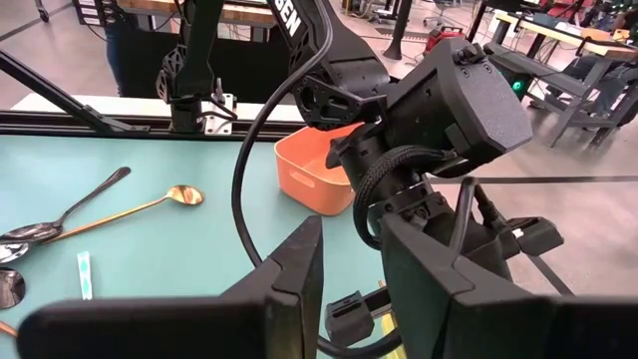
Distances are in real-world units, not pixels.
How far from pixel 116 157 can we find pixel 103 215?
0.473ft

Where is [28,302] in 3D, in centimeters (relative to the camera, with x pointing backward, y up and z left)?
(-34.5, -13.2, 30.8)

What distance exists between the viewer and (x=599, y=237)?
1814 millimetres

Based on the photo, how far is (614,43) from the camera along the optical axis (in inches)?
88.58

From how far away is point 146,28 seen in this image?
167.0 cm

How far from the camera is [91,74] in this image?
98.70 inches

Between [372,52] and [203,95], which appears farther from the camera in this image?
[203,95]

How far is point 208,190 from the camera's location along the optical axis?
0.522 metres

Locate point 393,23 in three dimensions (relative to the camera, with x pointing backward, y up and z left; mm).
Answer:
(-4977, 2386, -1172)

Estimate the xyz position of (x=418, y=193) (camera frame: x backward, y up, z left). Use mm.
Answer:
(-215, -10, -67)

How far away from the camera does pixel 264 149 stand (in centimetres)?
63.9

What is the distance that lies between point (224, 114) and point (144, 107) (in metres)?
0.183

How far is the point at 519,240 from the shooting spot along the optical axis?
231mm

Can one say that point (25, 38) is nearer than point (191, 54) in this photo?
No

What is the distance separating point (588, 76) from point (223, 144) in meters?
2.853

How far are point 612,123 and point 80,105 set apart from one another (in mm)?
3557

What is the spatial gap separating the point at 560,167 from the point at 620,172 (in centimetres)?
50.3

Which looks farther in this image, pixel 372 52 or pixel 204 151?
pixel 204 151

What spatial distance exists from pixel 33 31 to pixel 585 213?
4725 mm

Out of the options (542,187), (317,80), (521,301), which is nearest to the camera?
(521,301)

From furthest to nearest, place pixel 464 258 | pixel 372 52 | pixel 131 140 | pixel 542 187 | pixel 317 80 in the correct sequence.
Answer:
pixel 542 187, pixel 131 140, pixel 372 52, pixel 317 80, pixel 464 258

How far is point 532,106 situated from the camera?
3137 millimetres

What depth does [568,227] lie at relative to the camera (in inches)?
72.64
